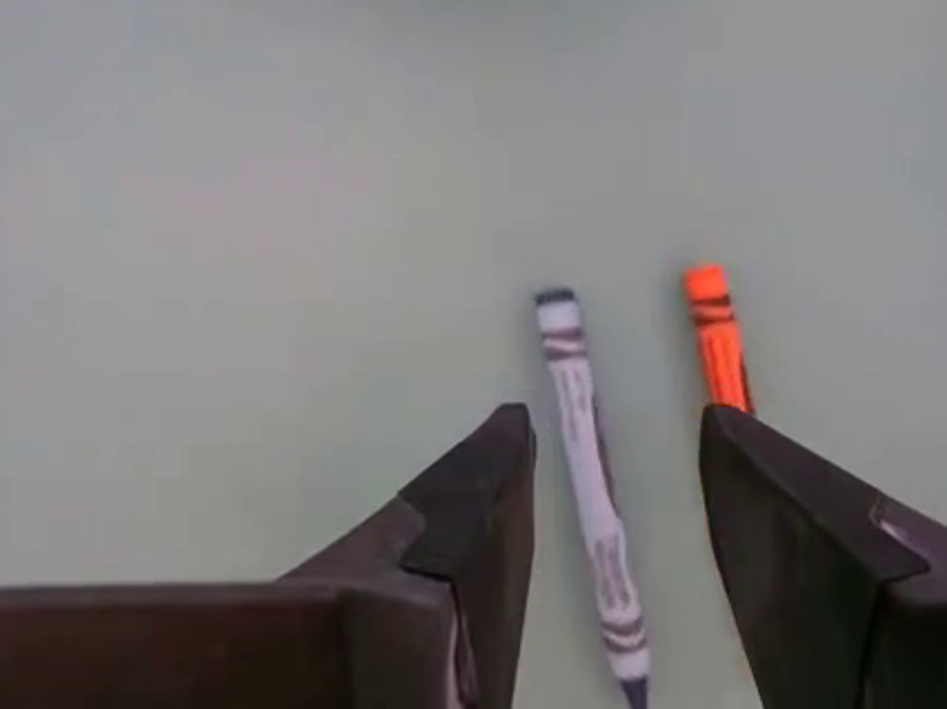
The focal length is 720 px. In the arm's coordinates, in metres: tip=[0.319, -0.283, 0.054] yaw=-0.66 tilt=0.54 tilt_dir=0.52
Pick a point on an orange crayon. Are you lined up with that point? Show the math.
Orange crayon: at (719, 338)
Where the gripper would land: (543, 435)
Gap right in the image: about 0.035 m
Gap up in the image: about 0.021 m
Image right, in the arm's axes = (cos(yaw), sin(yaw)) = (cos(-0.66), sin(-0.66)) = (0.790, -0.613)
Image up, in the arm's axes = (-sin(yaw), cos(yaw)) = (0.613, 0.790)
Move = gap right * image right + gap up * image up = 0.035 * (0.790, -0.613) + 0.021 * (0.613, 0.790) = (0.041, -0.005) m
Target = tip + move = (0.319, -0.283) + (0.041, -0.005) = (0.360, -0.288) m
Distance to move = sqrt(0.041^2 + (-0.005)^2) = 0.041 m
Lined up (within 0.02 m)? 0.041 >= 0.02, so no
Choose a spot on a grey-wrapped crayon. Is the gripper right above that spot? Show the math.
Grey-wrapped crayon: at (587, 501)
Where the gripper would land: (543, 435)
Gap right in the image: about 0.010 m
Gap up in the image: about -0.014 m
Image right, in the arm's axes = (cos(yaw), sin(yaw)) = (cos(-0.66), sin(-0.66)) = (0.790, -0.613)
Image up, in the arm's axes = (-sin(yaw), cos(yaw)) = (0.613, 0.790)
Move = gap right * image right + gap up * image up = 0.010 * (0.790, -0.613) + (-0.014) * (0.613, 0.790) = (-0.001, -0.017) m
Target = tip + move = (0.319, -0.283) + (-0.001, -0.017) = (0.318, -0.300) m
Distance to move = sqrt((-0.001)^2 + (-0.017)^2) = 0.017 m
Lined up (within 0.02 m)? 0.017 < 0.02, so yes
